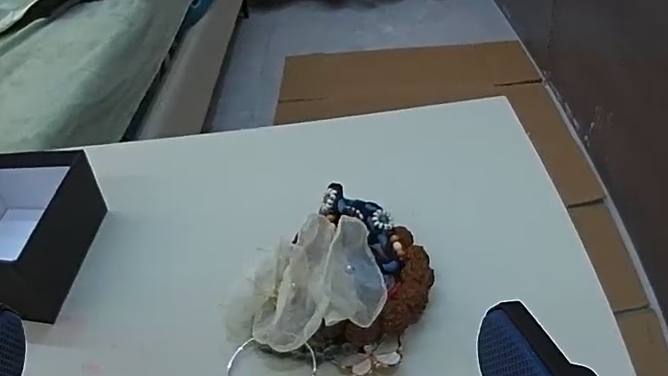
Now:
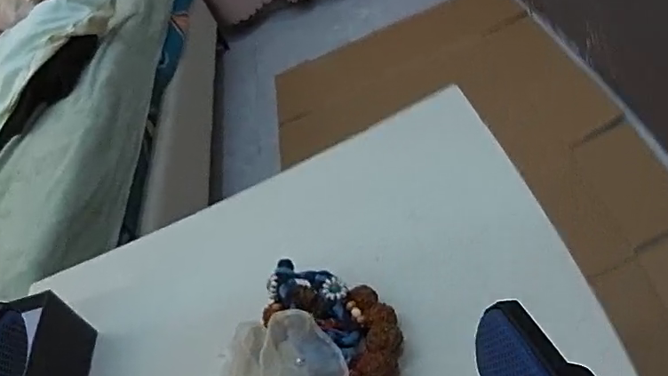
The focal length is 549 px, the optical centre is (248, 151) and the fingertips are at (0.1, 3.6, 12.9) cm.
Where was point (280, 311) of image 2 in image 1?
[340, 219]
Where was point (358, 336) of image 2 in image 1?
[397, 266]
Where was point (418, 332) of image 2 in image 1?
[443, 284]
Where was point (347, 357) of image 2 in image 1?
[386, 281]
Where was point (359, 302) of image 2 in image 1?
[400, 238]
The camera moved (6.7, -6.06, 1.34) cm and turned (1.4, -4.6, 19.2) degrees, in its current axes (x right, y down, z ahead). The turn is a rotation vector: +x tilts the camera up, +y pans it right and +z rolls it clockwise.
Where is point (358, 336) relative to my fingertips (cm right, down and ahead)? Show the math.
Same point in image 1: (397, 266)
Lens distortion: small
With the camera's turn undone = (397, 266) rotated by (-1.4, 4.6, -19.2) degrees = (479, 218)
Disparity in x = 479 - 358 = 121 px
Pixels from centre = 479 - 248 = 231 px
Depth = (focal length * move right - pixels from centre * move ahead) / disparity = (549 * 6.7 - 231 * 1.34) / 121 = (3678.3 - 309.54) / 121 = 3368.76 / 121 = 27.8 cm
Right of the camera: about 5.9 cm
Down from the camera: about 9.9 cm
Offset = (right, down, depth) - fingertips = (5.9, 9.9, 27.8) - (0.1, 3.6, 12.9) = (5.8, 6.3, 14.9) cm
Would the fingertips close on that exact spot? no
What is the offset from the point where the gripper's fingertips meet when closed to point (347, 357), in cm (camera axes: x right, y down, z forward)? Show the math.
Same point in image 1: (386, 281)
Lens distortion: large, but it has little effect on this depth
With the camera's turn undone = (386, 281) rotated by (-1.4, 4.6, -19.2) degrees = (473, 237)
Disparity in x = 473 - 347 = 126 px
Pixels from centre = 473 - 248 = 225 px
Depth = (focal length * move right - pixels from centre * move ahead) / disparity = (549 * 6.7 - 225 * 1.34) / 126 = (3678.3 - 301.5) / 126 = 3376.8 / 126 = 26.8 cm
Right of the camera: about 5.2 cm
Down from the camera: about 10.7 cm
Offset = (right, down, depth) - fingertips = (5.2, 10.7, 26.8) - (0.1, 3.6, 12.9) = (5.1, 7.1, 13.9) cm
Would the fingertips close on that exact spot? no
